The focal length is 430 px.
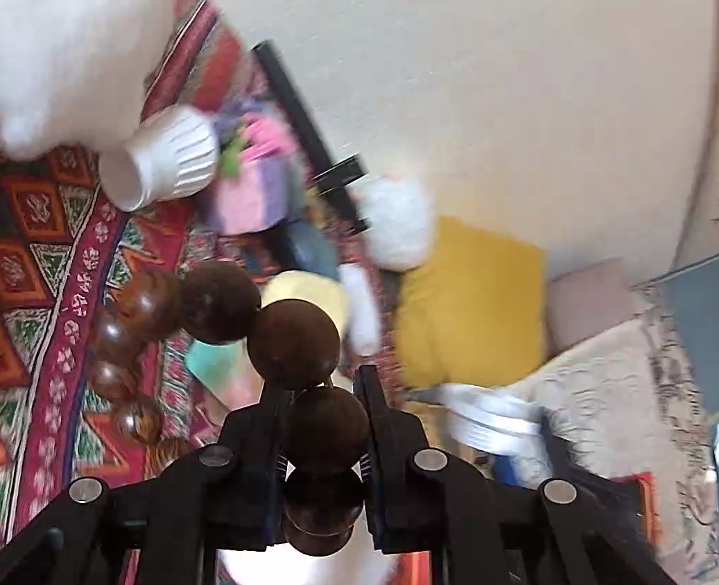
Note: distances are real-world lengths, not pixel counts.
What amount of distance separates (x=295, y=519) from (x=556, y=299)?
103.2 cm

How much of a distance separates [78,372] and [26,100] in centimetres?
13.3

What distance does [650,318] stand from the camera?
988 mm

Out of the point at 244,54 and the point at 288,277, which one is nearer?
the point at 288,277

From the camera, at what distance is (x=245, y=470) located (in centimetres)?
8.1

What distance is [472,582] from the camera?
52 millimetres

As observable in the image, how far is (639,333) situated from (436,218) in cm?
60.7

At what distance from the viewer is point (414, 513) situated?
0.241ft

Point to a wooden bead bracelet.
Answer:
(294, 343)

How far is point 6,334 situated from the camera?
0.141 metres

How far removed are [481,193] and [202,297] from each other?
86.6 cm

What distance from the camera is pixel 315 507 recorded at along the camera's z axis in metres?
0.100

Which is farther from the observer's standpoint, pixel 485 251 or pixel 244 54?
pixel 485 251

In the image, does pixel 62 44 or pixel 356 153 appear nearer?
pixel 62 44

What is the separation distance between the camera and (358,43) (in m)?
0.585

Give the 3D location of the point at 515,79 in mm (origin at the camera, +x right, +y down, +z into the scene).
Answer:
(281, -364, 649)

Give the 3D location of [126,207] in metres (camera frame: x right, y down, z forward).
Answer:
(-0.137, -0.049, 0.223)

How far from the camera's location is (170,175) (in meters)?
0.224
